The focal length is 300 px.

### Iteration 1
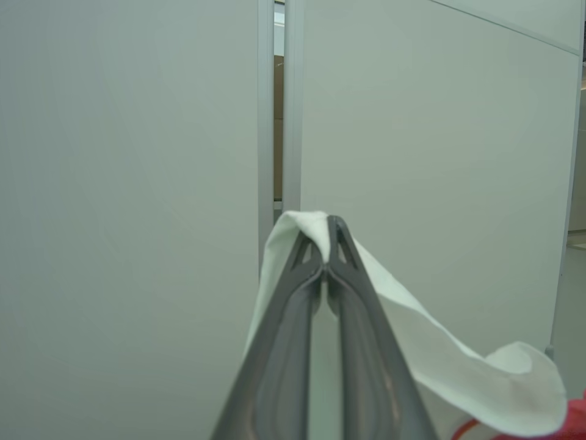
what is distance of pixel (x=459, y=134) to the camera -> 28.8 inches
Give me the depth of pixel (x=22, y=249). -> 19.1 inches
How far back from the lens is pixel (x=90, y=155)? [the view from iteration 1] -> 19.4 inches

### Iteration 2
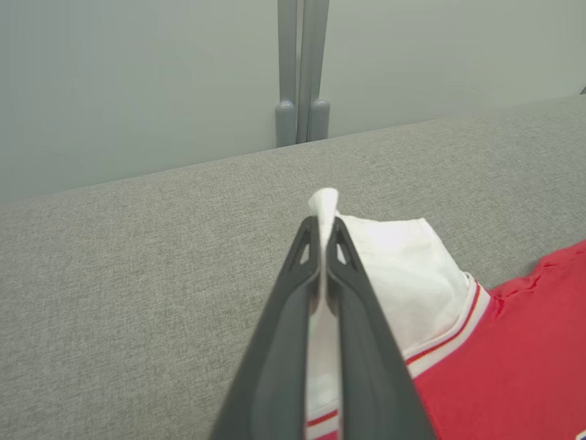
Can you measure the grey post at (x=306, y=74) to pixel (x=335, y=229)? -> 19.7 inches
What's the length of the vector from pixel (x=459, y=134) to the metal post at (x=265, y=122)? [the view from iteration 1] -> 20.2 inches
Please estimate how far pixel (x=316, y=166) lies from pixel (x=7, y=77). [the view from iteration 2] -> 17.8 inches
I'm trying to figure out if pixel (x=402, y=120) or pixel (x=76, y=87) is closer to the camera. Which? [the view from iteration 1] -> pixel (x=76, y=87)
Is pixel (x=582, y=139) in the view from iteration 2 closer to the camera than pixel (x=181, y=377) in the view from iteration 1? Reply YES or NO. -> YES
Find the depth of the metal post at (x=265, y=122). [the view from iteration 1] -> 22.6 inches
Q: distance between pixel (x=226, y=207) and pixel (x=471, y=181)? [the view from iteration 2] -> 8.7 inches
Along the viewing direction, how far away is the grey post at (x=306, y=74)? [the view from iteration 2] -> 20.5 inches
